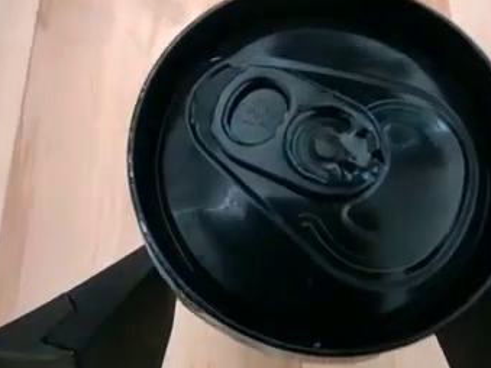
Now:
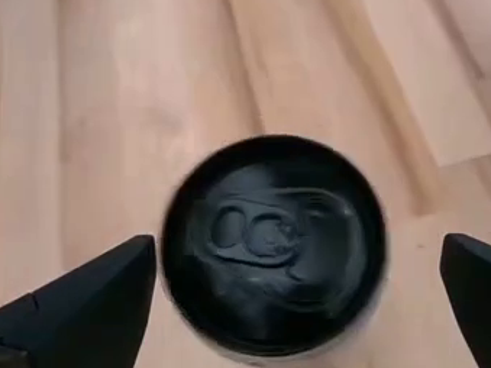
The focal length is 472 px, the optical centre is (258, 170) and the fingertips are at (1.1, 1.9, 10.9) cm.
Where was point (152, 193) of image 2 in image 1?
[133, 86]
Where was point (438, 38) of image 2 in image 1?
out of view
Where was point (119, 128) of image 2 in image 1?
[111, 1]
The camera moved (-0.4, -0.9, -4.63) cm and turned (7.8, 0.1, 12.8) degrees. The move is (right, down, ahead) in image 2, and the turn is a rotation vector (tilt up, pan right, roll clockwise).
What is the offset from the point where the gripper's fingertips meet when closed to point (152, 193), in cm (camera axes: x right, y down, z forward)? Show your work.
In image 1: (133, 86)
Lens distortion: small
Without the rotation = (133, 86) rotated by (-7.8, -0.1, -12.8) degrees = (125, 180)
Shift in x = 125 - 152 = -27 px
Pixels from centre = 125 - 258 = -133 px
Depth = (focal length * move right - pixels from centre * move ahead) / shift = (472 * (-0.4) - (-133) * (-4.63)) / (-27) = (-188.8 - 615.79) / (-27) = -804.59 / (-27) = 29.8 cm
Right of the camera = (x - centre x) * depth / focal length = (152 - 258) * 29.8 / 472 = -6.7 cm
Down from the camera = (y - centre y) * depth / focal length = (193 - 170) * 29.8 / 472 = 1.5 cm
Offset = (right, down, depth) - fingertips = (-6.7, 1.5, 29.8) - (1.1, 1.9, 10.9) = (-7.8, -0.4, 18.9) cm
If I closed now, would that point be between the fingertips? no
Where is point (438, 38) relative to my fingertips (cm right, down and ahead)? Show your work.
In image 1: out of view, so can't triangulate
Estimated depth: about 32.0 cm
Right of the camera = (x - centre x) * depth / focal length = (438 - 258) * 32.0 / 472 = 12.2 cm
Down from the camera = (y - centre y) * depth / focal length = (38 - 170) * 32.0 / 472 = -8.9 cm
Offset = (right, down, depth) - fingertips = (12.2, -8.9, 32.0) - (1.1, 1.9, 10.9) = (11.1, -10.8, 21.1) cm
If I closed now, would that point be between the fingertips? no
